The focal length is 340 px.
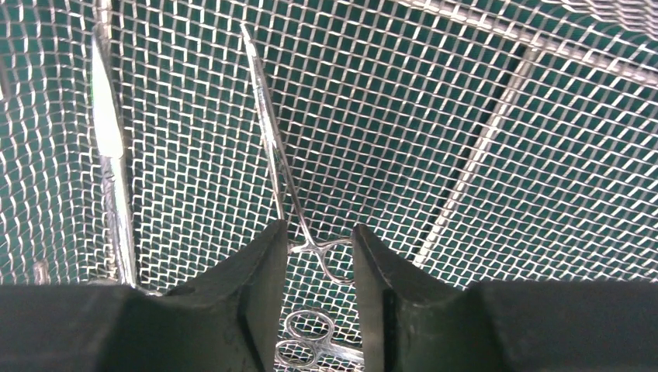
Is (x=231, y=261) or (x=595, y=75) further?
(x=595, y=75)

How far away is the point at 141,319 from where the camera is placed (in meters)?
0.038

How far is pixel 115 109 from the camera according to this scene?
5.42 inches

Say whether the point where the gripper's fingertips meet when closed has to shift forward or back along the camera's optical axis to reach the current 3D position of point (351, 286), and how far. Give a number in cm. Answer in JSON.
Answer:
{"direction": "forward", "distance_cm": 2.9}

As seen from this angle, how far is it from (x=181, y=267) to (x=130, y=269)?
27 mm

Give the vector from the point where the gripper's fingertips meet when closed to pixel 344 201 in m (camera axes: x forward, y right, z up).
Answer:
(0.006, 0.012, 0.013)

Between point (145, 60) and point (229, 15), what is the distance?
39 millimetres

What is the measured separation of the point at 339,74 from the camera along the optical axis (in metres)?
0.128

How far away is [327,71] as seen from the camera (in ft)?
0.422

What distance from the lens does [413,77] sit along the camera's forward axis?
4.99 inches

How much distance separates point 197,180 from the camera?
155 millimetres

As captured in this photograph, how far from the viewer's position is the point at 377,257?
9.9cm

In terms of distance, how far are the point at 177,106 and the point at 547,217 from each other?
0.556ft

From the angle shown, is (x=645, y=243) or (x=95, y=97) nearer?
(x=95, y=97)

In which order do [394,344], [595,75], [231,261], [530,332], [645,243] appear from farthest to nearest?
[645,243], [595,75], [231,261], [394,344], [530,332]

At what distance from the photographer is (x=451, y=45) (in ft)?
0.397

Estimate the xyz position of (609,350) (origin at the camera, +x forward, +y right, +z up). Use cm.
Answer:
(3.1, 2.6, -1.5)

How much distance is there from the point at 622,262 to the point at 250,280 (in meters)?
0.179

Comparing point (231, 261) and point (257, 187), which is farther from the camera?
point (257, 187)

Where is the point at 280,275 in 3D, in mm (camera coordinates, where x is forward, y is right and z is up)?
(129, -17, -33)

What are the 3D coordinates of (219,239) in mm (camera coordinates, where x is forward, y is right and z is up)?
(169, -53, -25)

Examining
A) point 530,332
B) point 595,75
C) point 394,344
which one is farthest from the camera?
point 595,75

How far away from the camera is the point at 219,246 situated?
6.75 inches

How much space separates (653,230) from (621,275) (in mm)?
27

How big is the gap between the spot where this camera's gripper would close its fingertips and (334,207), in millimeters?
14

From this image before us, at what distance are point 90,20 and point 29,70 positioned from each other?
2.9cm

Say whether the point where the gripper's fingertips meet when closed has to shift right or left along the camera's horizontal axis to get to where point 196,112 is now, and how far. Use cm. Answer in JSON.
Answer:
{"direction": "left", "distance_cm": 5.1}
